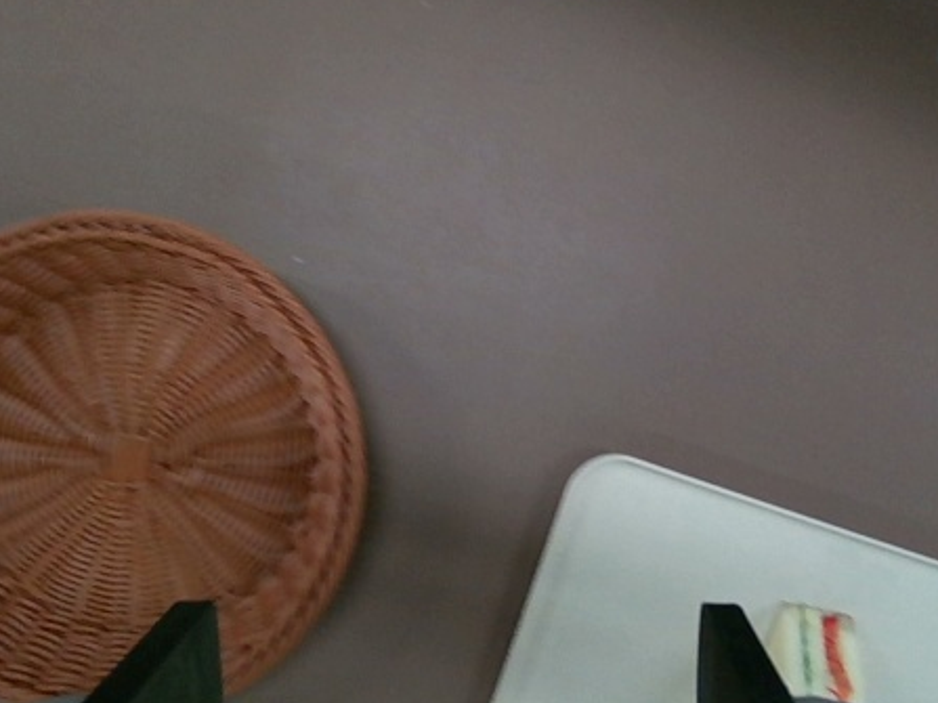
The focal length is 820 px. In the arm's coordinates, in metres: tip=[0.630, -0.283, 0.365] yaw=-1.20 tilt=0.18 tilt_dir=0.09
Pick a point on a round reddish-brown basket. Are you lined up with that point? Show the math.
Round reddish-brown basket: pixel (108, 427)
Spot straight below the gripper: (476, 440)
Error right in the picture ≈ -0.225 m
Error up in the picture ≈ 0.012 m
Picture right, in the arm's axes = (cos(yaw), sin(yaw)) = (cos(-1.20), sin(-1.20)) = (0.362, -0.932)
Picture up, in the arm's axes = (-sin(yaw), cos(yaw)) = (0.932, 0.362)
Move = error right × picture right + error up × picture up = -0.225 × (0.362, -0.932) + 0.012 × (0.932, 0.362) = (-0.070, 0.214) m
Goal = tip + move = (0.630, -0.283) + (-0.070, 0.214) = (0.560, -0.069) m
Length of the move = √((-0.070)² + 0.214²) = 0.225 m
Lined up (within 0.02 m)? 0.225 ≥ 0.02, so no
